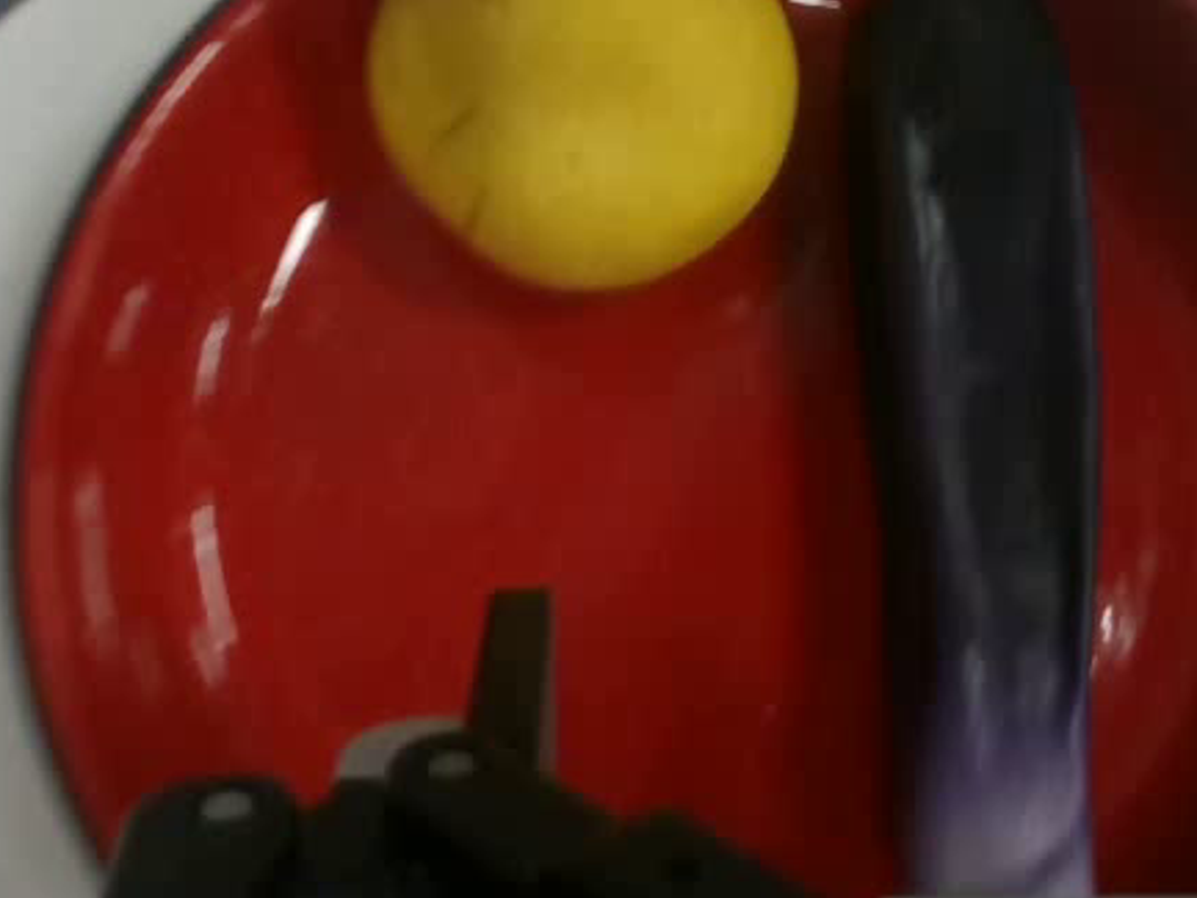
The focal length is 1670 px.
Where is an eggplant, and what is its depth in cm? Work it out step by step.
Location: (977, 390)
Opposite edges: (871, 442), (1097, 423)
Apparent size = sqrt((1097 - 871)^2 + (442 - 423)^2) = 227 px
Physical size ≈ 3.6 cm
Depth = focal length * physical size / apparent size = 1670 * 3.6 / 227 = 26.5 cm
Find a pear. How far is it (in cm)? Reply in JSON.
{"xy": [581, 98], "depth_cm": 24.8}
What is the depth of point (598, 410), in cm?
29.1
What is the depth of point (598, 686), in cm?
27.9
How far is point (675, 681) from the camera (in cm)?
27.9
